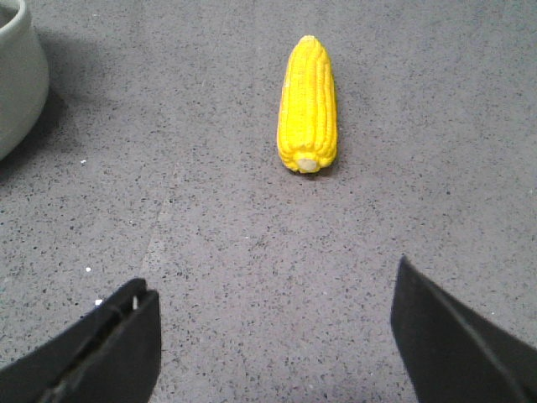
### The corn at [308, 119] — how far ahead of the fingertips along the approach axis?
0.245 metres forward.

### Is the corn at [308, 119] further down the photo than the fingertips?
No.

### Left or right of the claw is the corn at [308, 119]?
Right.

